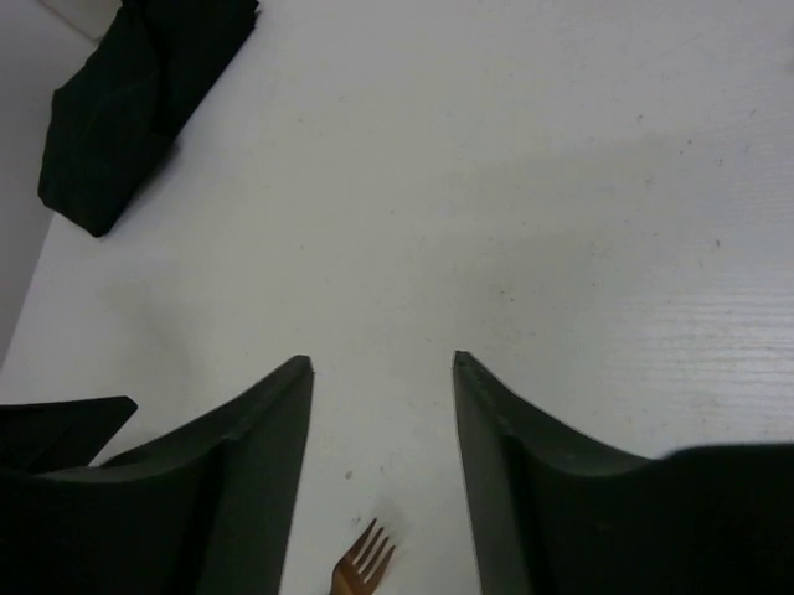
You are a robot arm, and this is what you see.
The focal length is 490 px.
### In this wrist-cam shot, is the copper fork seen at [360, 570] right of the fingers? Return a boolean.
false

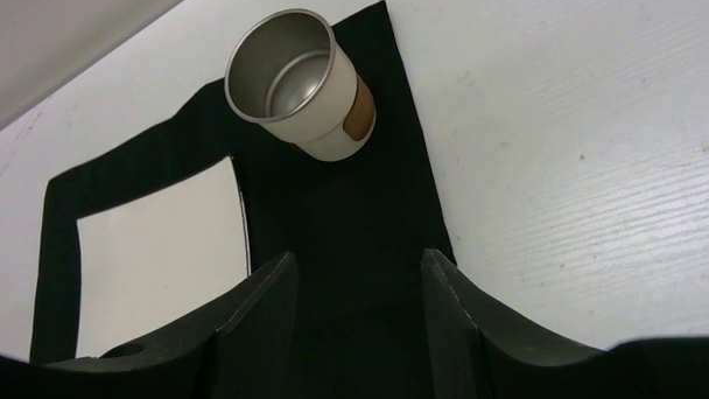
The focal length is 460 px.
### In this wrist-cam shot, is the cup seen at [294, 84] right of the fingers? Return a boolean.
false

